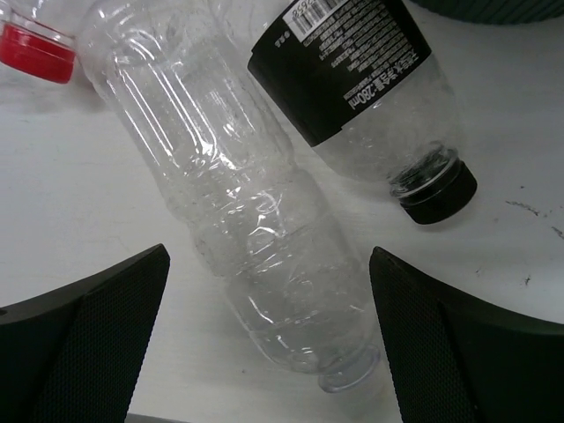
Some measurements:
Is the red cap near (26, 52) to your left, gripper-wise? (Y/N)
Y
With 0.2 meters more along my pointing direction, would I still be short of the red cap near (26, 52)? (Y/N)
N
